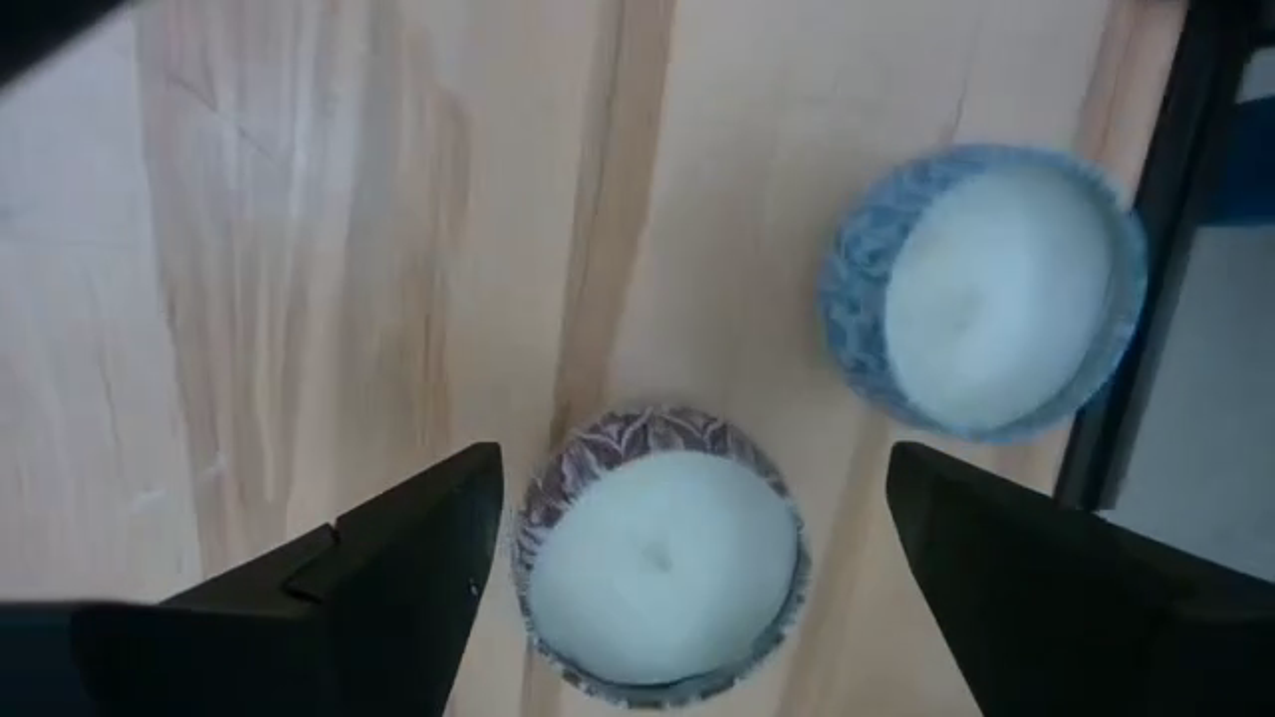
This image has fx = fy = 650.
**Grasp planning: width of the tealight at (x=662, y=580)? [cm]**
6.6 centimeters

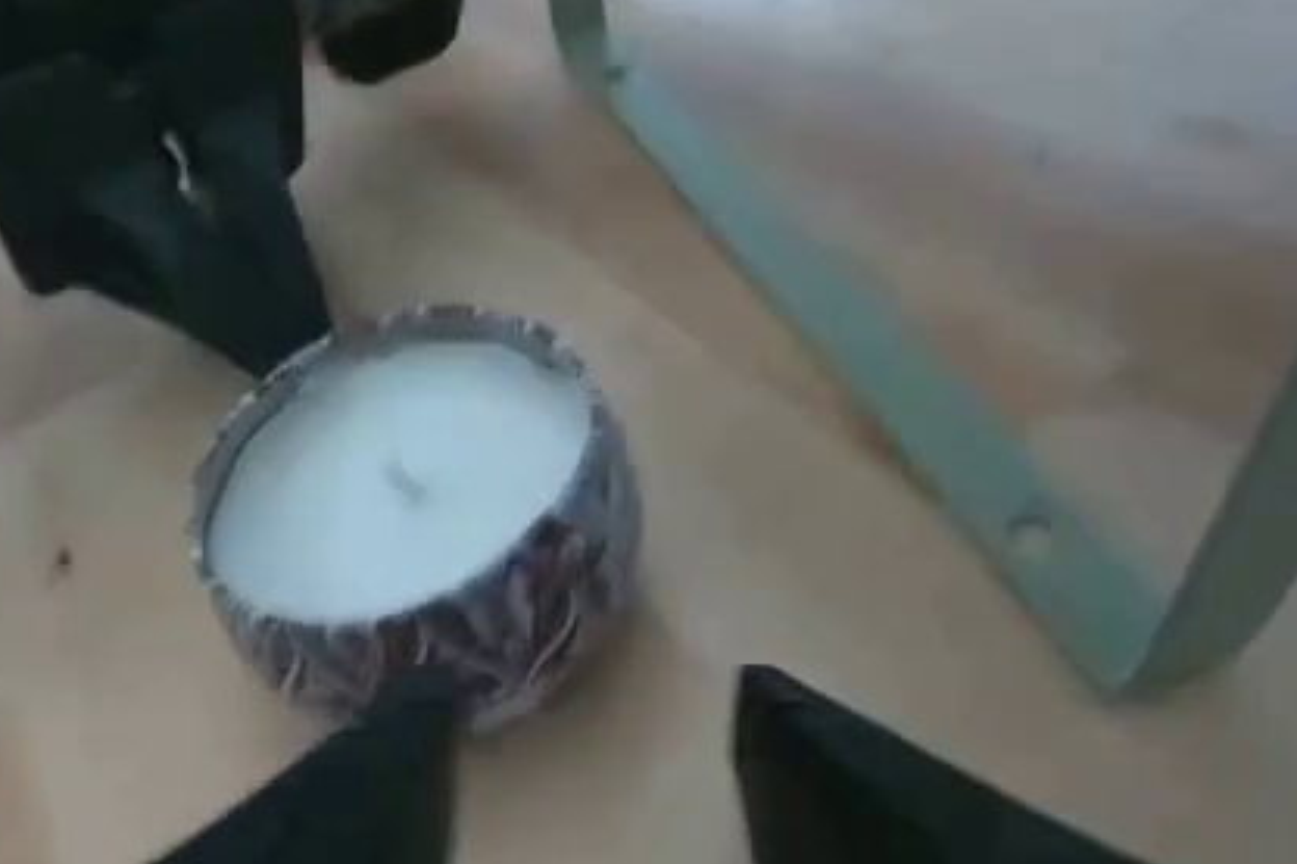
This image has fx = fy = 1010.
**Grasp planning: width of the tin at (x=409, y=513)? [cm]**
5.6 centimeters

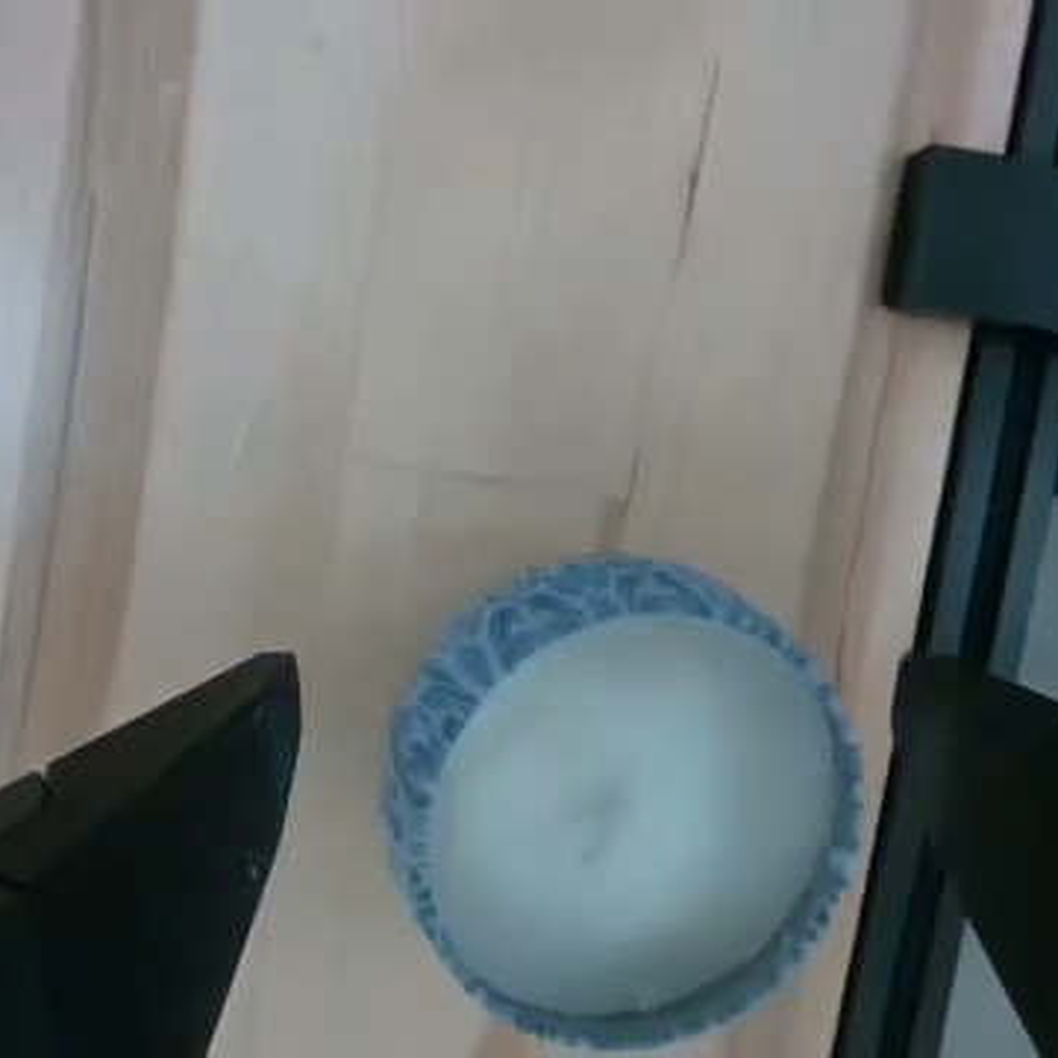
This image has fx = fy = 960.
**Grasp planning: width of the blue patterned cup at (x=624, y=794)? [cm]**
6.4 centimeters

